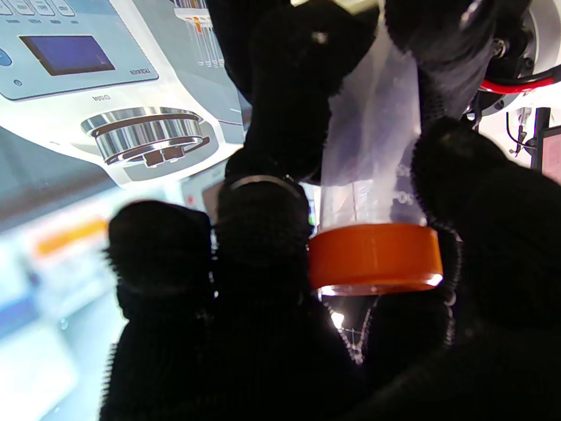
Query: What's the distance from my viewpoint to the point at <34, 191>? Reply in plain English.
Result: It's roughly 53.3 cm from the lens.
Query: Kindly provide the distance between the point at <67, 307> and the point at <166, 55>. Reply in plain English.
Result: Roughly 58.4 cm in a straight line.
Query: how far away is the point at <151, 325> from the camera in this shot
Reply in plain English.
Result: 7.6 cm.
